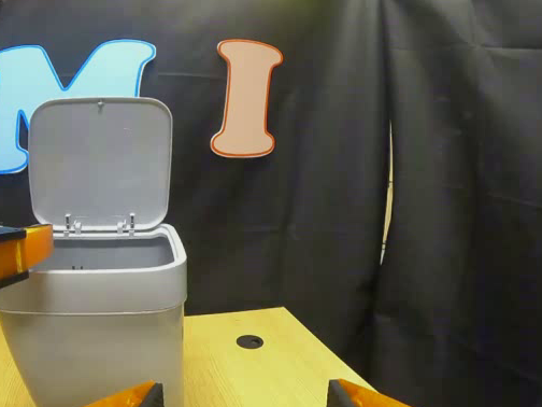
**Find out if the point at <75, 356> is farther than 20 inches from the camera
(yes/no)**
No

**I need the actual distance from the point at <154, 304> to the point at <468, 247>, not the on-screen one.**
23.2 inches or so.

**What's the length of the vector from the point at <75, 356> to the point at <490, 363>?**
Close to 27.9 inches.

